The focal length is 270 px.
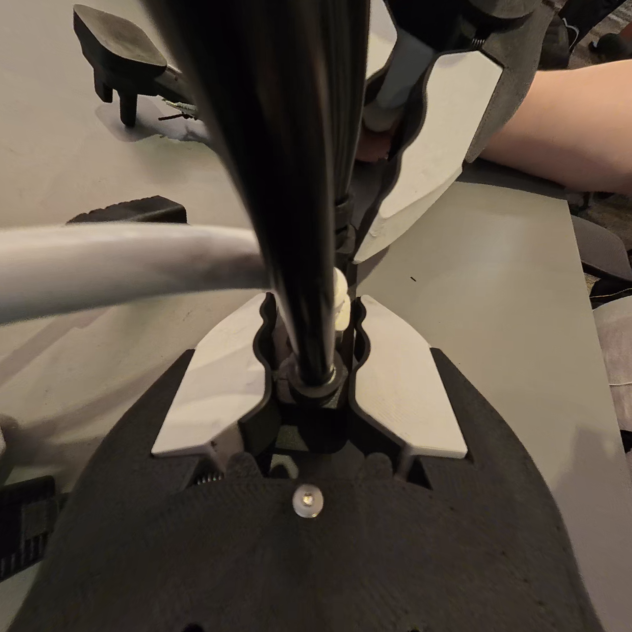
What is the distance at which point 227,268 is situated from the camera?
0.046 m

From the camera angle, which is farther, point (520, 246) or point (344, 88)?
point (520, 246)

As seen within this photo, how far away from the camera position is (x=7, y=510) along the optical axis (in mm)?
88

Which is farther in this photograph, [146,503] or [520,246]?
[520,246]

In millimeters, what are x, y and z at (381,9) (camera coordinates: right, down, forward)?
(24, -114, 98)

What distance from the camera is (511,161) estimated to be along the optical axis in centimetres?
23.4

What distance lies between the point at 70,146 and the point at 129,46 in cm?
6.5

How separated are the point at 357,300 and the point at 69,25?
27.9cm

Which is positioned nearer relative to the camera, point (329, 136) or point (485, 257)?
point (329, 136)

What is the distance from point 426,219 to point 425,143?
0.357ft

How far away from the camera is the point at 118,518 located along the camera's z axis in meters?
0.051

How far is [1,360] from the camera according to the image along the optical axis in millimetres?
117

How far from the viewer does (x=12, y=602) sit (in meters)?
0.096

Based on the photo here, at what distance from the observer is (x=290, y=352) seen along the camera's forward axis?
0.365 ft

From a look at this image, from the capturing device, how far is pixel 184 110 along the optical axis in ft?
0.571

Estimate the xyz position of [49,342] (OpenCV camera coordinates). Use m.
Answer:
(-0.124, 0.012, 0.123)

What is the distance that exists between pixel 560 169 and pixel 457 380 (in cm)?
27.7

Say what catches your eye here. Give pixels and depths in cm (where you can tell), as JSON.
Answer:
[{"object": "white cord", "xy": [119, 260]}, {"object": "loose black plug", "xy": [116, 51], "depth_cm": 13.2}, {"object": "white plug", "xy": [342, 304], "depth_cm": 9.5}]
